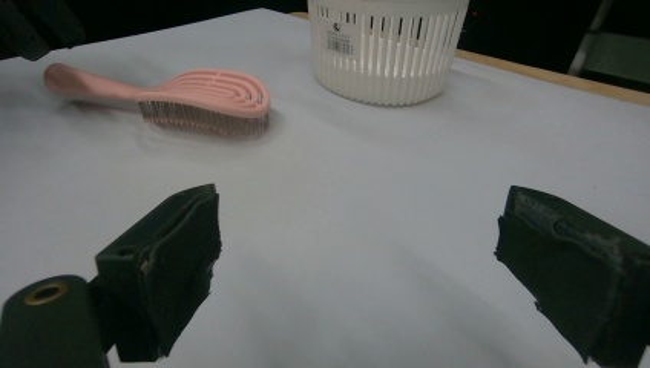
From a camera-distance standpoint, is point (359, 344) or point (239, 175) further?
point (239, 175)

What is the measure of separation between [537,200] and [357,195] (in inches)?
6.01

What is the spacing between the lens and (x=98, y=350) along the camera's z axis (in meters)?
0.047

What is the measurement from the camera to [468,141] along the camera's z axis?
27.9 centimetres

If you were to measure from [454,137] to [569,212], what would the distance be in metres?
0.223

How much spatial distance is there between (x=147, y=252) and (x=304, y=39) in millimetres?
498

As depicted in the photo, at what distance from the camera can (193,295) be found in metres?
0.078

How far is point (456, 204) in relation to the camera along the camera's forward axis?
0.221 metres

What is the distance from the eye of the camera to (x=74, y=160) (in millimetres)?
265

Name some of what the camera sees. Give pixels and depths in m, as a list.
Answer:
- brush (198, 95): 0.276 m
- basket (387, 62): 0.294 m

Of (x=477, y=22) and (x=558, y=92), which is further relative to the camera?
(x=477, y=22)

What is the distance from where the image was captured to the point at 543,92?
35.2 centimetres

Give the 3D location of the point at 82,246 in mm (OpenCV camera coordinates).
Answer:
(-144, 37, 196)

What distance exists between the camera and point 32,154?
0.272 m

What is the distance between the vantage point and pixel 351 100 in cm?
34.0

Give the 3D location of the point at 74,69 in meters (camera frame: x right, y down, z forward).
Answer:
(-0.237, -0.108, 0.313)

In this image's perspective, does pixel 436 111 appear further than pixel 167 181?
Yes

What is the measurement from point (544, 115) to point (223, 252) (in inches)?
12.27
